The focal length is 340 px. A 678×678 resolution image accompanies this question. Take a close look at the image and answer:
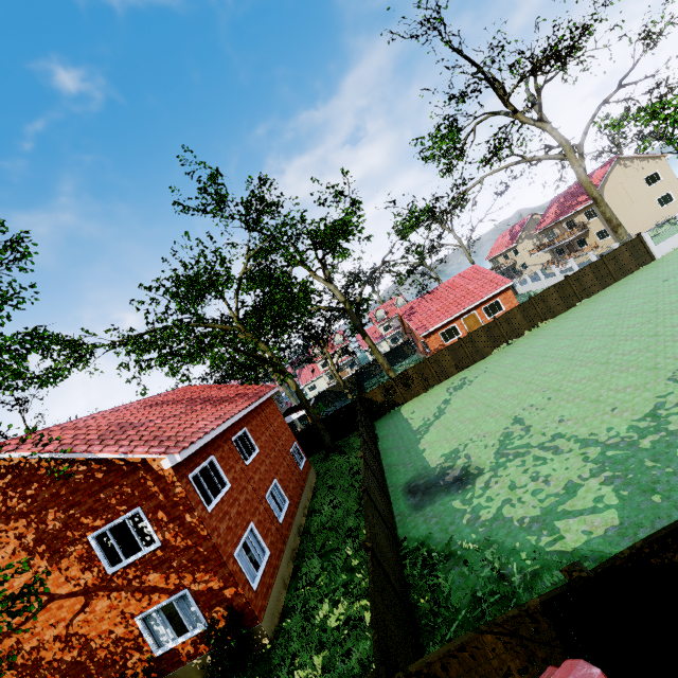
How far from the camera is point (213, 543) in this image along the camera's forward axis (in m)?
10.7

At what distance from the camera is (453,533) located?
10625 mm

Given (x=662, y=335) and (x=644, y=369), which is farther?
(x=662, y=335)

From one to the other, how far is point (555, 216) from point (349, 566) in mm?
55792

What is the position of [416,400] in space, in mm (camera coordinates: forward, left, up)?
(27141, -6234, -4962)

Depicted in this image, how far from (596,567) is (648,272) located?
95.2ft

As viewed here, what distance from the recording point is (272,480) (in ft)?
55.3

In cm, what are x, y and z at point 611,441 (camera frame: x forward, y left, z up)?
(1088, -875, -328)

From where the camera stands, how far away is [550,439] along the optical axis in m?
12.8

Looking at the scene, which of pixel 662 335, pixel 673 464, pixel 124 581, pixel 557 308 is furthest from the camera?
pixel 557 308

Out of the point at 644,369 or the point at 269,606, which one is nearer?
the point at 269,606

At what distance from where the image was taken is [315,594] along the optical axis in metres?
11.6

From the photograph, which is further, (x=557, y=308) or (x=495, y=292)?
(x=495, y=292)

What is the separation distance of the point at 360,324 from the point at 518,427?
21969mm

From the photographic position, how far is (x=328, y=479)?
69.6 ft

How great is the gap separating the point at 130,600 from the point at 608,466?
50.3ft

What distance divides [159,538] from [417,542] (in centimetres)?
841

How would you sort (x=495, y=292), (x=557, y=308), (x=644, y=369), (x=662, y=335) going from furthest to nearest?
(x=495, y=292), (x=557, y=308), (x=662, y=335), (x=644, y=369)

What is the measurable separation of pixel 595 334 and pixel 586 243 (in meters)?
36.0

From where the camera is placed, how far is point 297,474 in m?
20.3

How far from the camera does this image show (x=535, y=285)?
1777 inches

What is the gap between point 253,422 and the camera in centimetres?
1855

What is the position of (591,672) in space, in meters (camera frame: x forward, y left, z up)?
(2.72, -2.03, -2.68)
